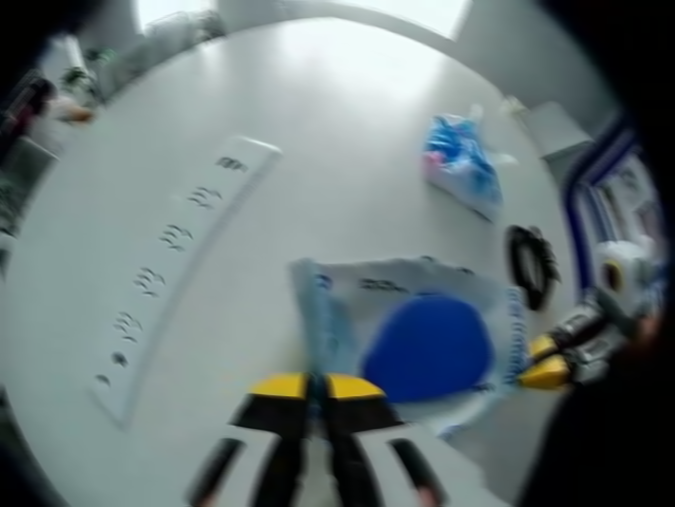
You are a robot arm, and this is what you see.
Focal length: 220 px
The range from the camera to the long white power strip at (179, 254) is 173 millimeters.
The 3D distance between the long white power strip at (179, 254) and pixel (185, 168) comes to 109 millimeters.
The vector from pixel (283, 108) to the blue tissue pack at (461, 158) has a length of 230 millimeters.
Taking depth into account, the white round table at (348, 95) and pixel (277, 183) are 200 millimeters apart.
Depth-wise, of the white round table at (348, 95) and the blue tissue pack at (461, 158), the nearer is the blue tissue pack.
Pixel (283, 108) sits 238 millimeters from the camera.
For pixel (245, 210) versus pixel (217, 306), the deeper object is pixel (245, 210).
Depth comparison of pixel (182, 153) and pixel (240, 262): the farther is pixel (182, 153).
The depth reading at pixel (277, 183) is 200 millimeters.
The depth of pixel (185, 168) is 201 millimeters.
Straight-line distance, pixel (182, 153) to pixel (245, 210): 138 millimeters.
